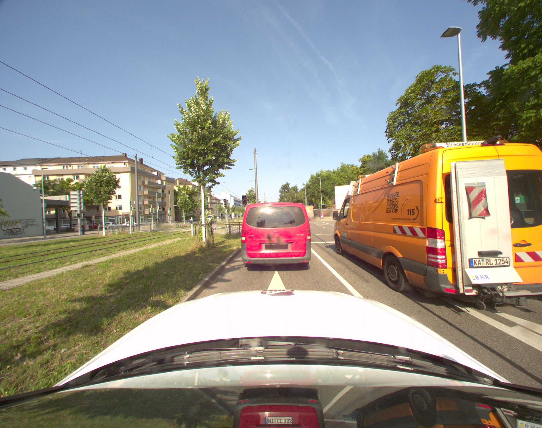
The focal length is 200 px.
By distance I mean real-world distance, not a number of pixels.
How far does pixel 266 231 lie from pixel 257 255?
630 mm

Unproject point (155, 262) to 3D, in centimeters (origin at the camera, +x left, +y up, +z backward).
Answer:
(374, -155, -638)

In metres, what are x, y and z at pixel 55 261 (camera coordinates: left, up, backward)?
(8.33, -1.81, -7.72)

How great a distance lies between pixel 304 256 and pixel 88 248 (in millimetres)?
12010

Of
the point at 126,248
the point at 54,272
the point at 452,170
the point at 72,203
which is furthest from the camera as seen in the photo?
the point at 72,203

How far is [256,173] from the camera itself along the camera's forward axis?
26.0 metres

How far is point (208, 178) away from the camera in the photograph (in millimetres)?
8195

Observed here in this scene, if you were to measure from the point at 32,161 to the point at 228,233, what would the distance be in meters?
77.6

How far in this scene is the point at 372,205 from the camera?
489cm

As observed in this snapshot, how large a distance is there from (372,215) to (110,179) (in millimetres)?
22237

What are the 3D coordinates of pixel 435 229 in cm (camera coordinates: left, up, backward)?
(-231, -24, -292)

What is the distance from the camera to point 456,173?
2.85m

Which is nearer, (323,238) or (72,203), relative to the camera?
(323,238)

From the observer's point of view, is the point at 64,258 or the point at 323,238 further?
the point at 323,238

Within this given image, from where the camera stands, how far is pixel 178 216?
259 ft

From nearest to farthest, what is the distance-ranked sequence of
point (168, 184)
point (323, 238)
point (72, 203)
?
point (323, 238), point (72, 203), point (168, 184)

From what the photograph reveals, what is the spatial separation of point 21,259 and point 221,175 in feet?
29.1

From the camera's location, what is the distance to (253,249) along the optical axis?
5.10 meters

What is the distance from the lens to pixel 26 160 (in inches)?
2247

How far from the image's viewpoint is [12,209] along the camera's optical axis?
26164 mm

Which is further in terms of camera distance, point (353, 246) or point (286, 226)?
point (353, 246)

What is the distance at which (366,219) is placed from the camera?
521 cm

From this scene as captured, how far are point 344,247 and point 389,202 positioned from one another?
319 cm
